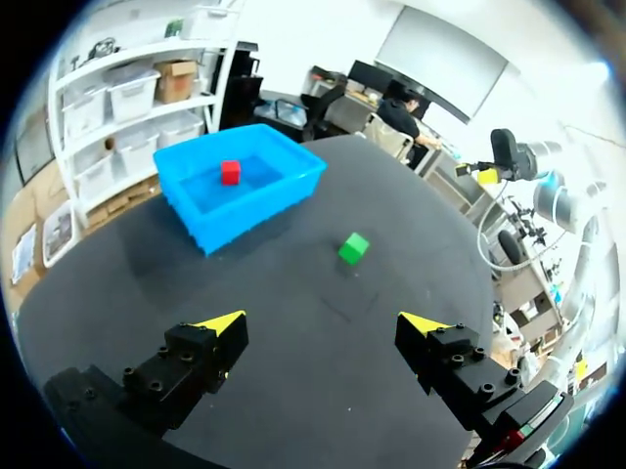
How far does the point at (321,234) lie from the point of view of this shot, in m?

Measured from the camera, the point at (321,234) is 0.322 metres away.

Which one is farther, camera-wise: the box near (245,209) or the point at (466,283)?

Of the box near (245,209) and the point at (466,283), the one with the larger depth is the point at (466,283).

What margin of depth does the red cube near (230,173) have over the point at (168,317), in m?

The front-to-back separation from the point at (168,317) back to the red cube near (230,173) is 0.131 metres.

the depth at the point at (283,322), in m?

The distance between the lens and the point at (283,322) is 0.213 metres.

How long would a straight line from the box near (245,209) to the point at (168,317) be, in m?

The Euclidean distance from the box near (245,209) to the point at (168,317) measures 0.154 metres.

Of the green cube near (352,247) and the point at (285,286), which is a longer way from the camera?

Comparing the green cube near (352,247) with the point at (285,286), the object at greater depth is the green cube near (352,247).

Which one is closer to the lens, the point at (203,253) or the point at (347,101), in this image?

Of the point at (347,101) and the point at (203,253), the one nearer the lens is the point at (203,253).

